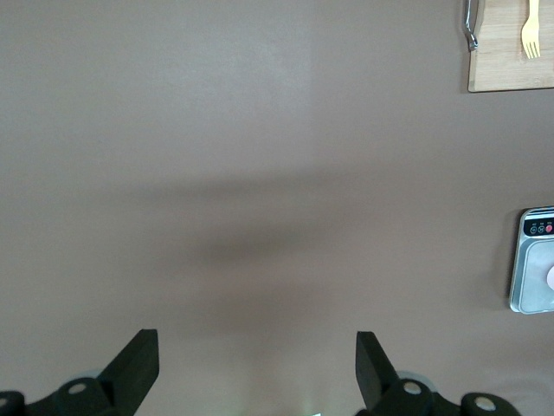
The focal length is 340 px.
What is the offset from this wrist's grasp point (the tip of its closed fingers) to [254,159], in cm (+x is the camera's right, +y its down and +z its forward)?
(-2.8, -14.3, 35.4)

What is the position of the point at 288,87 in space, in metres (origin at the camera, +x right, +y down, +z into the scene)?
(0.013, -0.183, 0.495)

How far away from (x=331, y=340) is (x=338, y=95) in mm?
428

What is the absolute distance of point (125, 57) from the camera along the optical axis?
0.462 m

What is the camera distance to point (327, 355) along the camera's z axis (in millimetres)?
627

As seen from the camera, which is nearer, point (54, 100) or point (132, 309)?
point (54, 100)

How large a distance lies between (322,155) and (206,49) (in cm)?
22.8

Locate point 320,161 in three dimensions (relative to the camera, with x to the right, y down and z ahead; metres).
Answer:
(0.065, -0.079, 0.530)

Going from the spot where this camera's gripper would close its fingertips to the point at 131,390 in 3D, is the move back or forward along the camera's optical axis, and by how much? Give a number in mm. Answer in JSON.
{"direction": "back", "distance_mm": 40}

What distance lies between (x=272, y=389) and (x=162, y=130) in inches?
19.89

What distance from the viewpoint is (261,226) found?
54.8 centimetres

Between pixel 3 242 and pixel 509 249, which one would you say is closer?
pixel 3 242

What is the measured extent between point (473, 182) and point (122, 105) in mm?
570

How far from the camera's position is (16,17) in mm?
437

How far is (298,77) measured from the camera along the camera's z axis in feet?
1.617

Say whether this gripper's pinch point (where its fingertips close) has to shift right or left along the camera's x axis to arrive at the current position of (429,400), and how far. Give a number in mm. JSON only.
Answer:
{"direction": "right", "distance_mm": 55}

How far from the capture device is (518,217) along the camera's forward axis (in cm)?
59.3

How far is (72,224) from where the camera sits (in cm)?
51.5

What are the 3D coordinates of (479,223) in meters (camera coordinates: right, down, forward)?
(0.351, 0.020, 0.587)

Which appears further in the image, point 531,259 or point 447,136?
point 531,259

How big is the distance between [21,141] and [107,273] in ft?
0.753

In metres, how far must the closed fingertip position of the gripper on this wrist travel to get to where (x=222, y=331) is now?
0.461

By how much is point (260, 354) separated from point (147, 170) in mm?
377

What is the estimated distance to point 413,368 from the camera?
65.7cm

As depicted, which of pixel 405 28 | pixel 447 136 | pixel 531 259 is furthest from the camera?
pixel 531 259

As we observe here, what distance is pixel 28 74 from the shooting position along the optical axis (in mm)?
455

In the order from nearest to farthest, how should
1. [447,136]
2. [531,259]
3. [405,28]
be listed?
[405,28] < [447,136] < [531,259]
